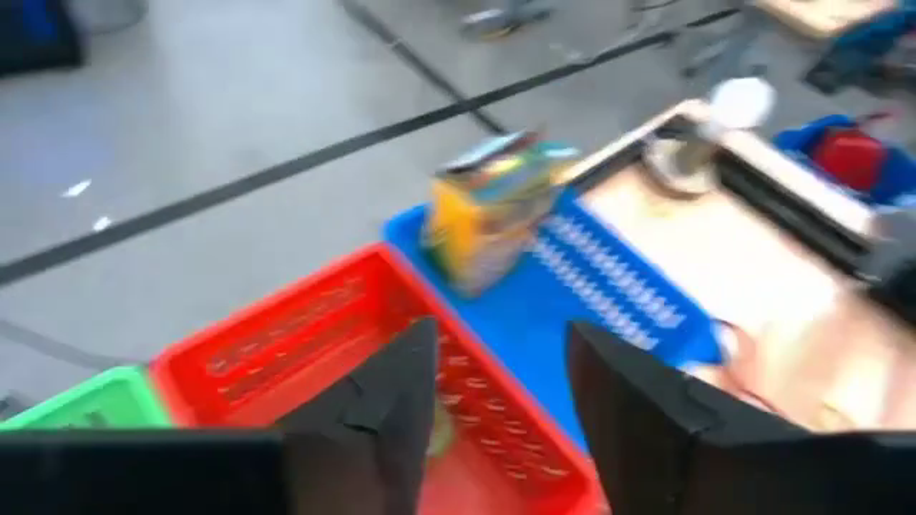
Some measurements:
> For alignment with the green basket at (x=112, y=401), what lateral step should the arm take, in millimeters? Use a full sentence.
Seen from the wrist camera, the green basket at (x=112, y=401) is offset from the fingertips by 144 mm left.
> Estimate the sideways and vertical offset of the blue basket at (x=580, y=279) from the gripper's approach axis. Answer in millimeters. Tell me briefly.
Move 64 mm right and 55 mm down.
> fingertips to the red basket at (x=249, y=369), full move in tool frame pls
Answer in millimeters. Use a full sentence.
The gripper should go 109 mm left, 65 mm down and 88 mm forward.
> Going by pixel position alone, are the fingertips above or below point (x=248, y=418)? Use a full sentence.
The fingertips appear above point (x=248, y=418) in the photo.
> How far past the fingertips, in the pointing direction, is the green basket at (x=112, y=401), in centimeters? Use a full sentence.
Depth-wise, along the approach, the green basket at (x=112, y=401) lies in front of the fingers by 5.0 cm.
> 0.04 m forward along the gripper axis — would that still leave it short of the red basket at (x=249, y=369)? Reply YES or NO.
YES
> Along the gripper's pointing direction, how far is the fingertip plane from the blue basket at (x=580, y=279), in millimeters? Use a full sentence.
Moving straight along its axis, the tool tip reaches the level of the blue basket at (x=580, y=279) after 176 mm.
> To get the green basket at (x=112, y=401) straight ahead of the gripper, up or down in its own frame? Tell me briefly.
Go down.
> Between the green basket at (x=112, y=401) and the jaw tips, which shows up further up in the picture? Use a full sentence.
The jaw tips are further up in the picture.
